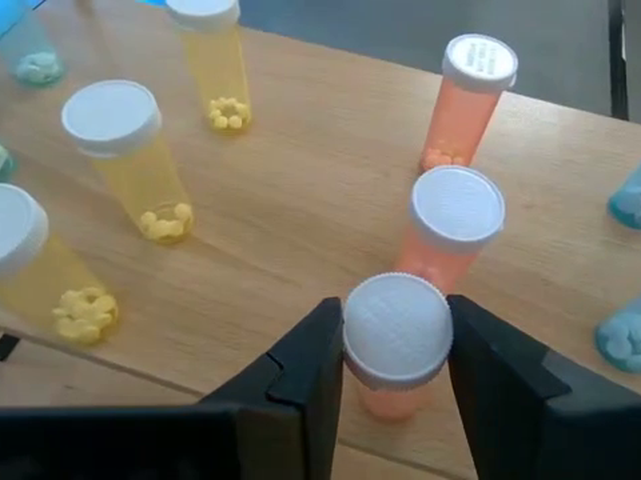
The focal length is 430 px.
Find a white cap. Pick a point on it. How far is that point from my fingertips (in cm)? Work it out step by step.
Where the fingertips would meet: pixel (399, 314), depth ≈ 10.9 cm
White cap: pixel (397, 328), depth ≈ 9.8 cm
Ahead = object depth − fingertip depth = 9.8 − 10.9 = -1.1 cm
Right of the fingertips ≈ -0.2 cm
Down from the fingertips ≈ 0.1 cm
Distance = √(ahead² + right² + down²) = √((-1.1)² + (-0.2)² + 0.1²) = 1.1 cm
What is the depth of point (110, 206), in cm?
18.3
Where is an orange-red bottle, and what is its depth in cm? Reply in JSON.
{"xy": [480, 60], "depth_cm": 15.4}
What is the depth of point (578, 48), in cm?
200.1
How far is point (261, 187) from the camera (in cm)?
19.5
